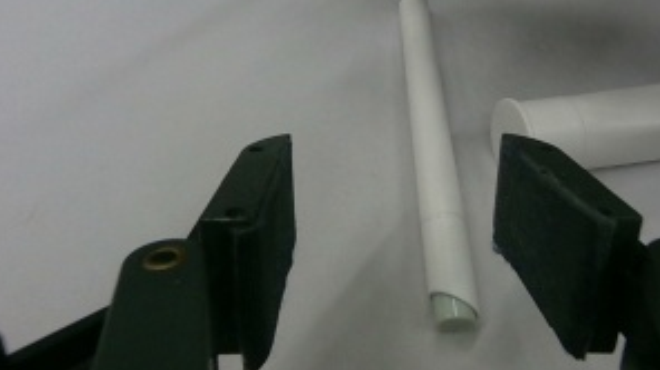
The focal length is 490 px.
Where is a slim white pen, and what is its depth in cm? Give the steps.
Location: (431, 161)
Edge pixels: (415, 162), (453, 157)
Apparent span = sqrt((453 - 415)**2 + (162 - 157)**2) = 38 px
True span ~ 1.2 cm
Depth = focal length * true span / apparent span = 490 * 1.2 / 38 = 15.5 cm
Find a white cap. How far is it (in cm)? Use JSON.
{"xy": [641, 117], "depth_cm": 14.6}
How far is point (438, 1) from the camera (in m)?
0.230
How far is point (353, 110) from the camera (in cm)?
18.4
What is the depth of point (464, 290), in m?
0.125
